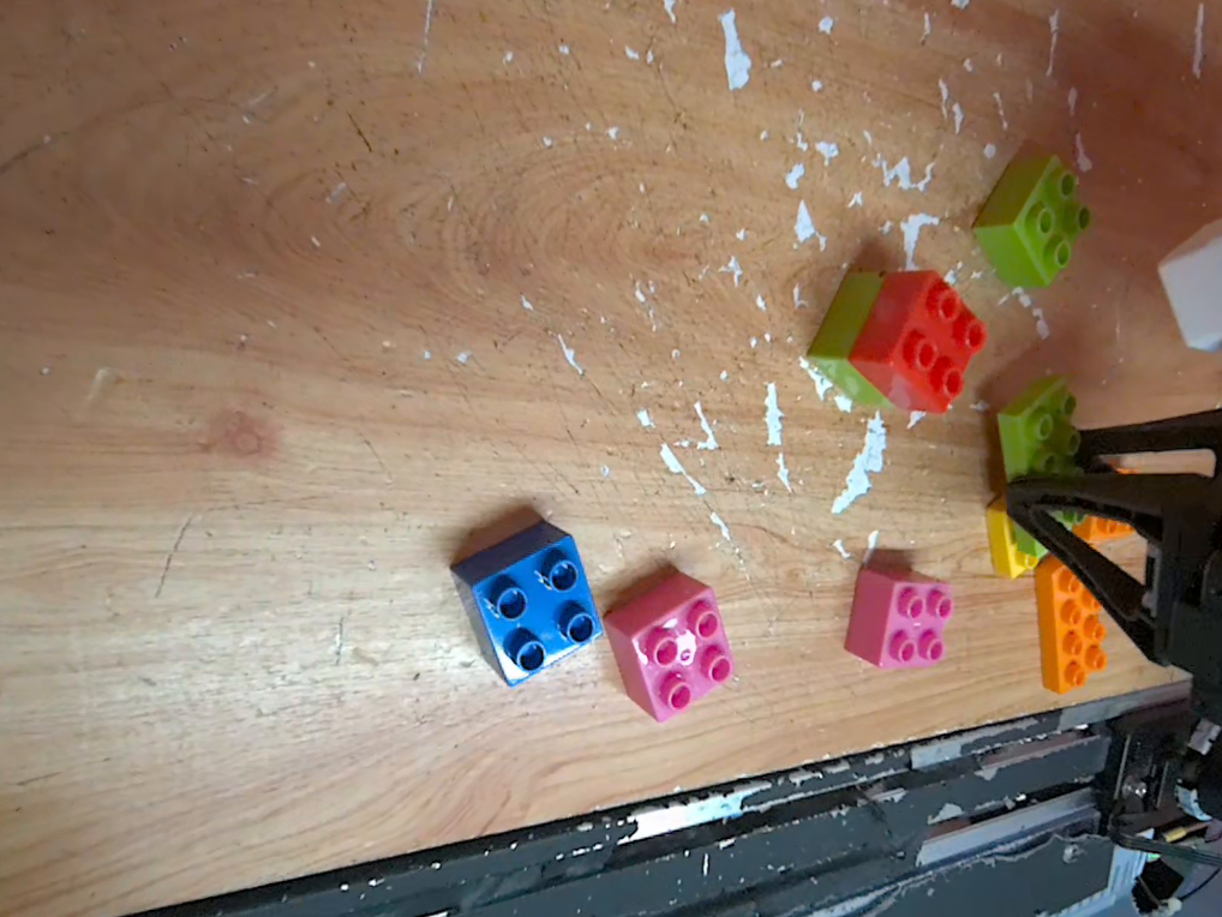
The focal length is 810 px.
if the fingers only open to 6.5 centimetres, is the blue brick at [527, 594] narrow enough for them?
Yes

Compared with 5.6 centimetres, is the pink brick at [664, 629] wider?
No

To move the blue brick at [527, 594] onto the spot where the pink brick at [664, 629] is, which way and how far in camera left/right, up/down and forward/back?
3.8 centimetres to the right; 1.2 centimetres down; 2.8 centimetres forward

